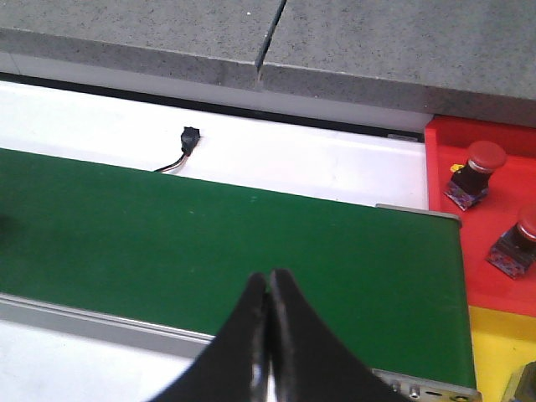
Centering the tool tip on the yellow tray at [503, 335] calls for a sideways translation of 212 millimeters right.
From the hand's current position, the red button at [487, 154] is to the right.
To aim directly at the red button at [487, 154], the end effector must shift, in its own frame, down.
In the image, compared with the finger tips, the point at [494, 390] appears lower.
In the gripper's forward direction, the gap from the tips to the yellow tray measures 213 millimeters.
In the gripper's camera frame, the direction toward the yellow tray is down.
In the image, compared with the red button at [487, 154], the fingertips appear lower.
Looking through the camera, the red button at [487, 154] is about 420 millimeters away.
